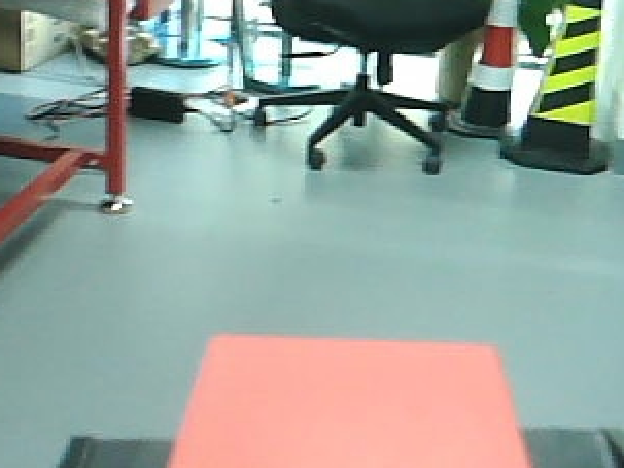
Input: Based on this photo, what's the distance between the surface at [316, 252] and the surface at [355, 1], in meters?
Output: 0.87 meters or so.
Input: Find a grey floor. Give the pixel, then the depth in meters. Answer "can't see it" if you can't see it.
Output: [293, 260], 2.49 meters
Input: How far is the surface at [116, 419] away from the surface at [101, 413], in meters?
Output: Best guess: 0.04 meters.
